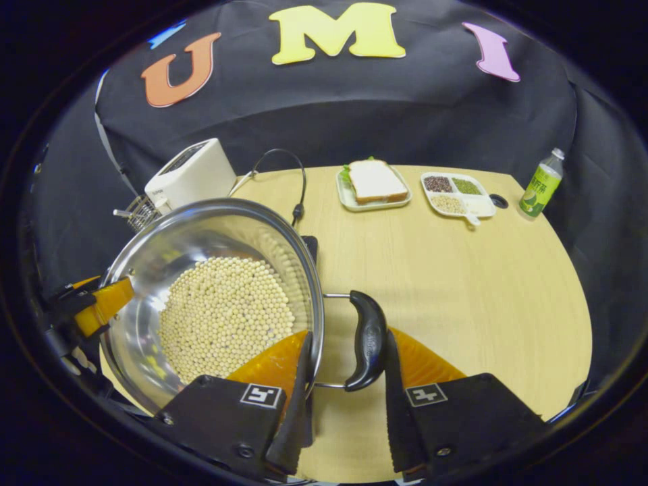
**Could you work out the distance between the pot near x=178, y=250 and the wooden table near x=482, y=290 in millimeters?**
About 451mm.

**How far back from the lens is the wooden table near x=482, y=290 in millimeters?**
About 272mm.

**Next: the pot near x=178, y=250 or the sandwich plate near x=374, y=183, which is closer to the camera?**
The pot.

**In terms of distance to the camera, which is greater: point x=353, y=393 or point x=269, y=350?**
Point x=353, y=393.

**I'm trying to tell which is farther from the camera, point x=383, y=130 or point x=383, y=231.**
Point x=383, y=130.

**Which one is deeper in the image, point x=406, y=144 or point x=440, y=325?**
Point x=406, y=144.

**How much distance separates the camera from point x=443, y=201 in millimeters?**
About 398mm.

